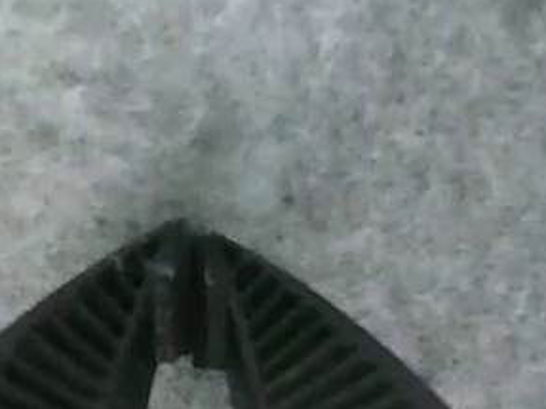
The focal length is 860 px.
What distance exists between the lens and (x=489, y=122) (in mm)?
119

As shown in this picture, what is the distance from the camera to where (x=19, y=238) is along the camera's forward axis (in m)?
0.117

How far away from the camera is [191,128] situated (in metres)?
0.114

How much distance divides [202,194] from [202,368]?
0.074ft

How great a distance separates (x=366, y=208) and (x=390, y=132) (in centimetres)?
1.1

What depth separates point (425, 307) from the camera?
0.128 m

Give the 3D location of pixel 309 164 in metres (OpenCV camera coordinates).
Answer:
(0.005, -0.005, 0.118)

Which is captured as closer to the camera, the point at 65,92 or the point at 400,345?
the point at 65,92

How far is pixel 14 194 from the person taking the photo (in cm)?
11.4

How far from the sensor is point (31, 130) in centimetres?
11.1

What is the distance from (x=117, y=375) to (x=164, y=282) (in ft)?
0.049

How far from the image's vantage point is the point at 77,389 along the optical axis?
0.094 metres

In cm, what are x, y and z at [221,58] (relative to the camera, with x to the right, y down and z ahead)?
(-0.7, -1.9, 11.1)

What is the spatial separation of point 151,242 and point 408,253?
0.120 feet

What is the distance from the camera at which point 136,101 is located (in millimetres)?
112

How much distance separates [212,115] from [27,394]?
42 millimetres

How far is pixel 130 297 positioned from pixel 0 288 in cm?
2.3

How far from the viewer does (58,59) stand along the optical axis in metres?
0.108

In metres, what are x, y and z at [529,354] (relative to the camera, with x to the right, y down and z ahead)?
(0.038, 0.022, 0.133)
